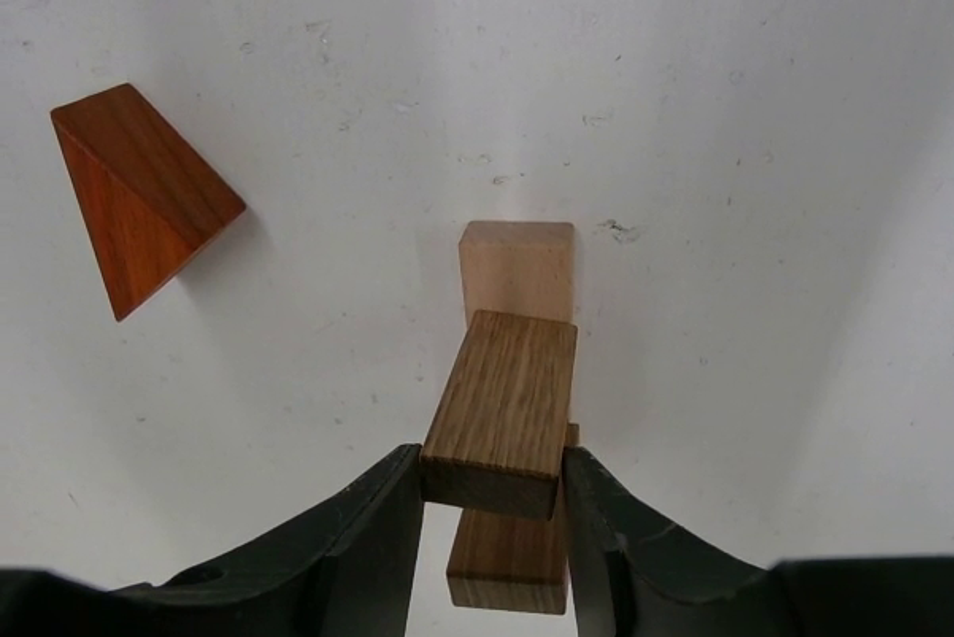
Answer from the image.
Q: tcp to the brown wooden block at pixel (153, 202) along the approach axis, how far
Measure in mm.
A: 52
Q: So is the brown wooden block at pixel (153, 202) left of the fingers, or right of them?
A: left
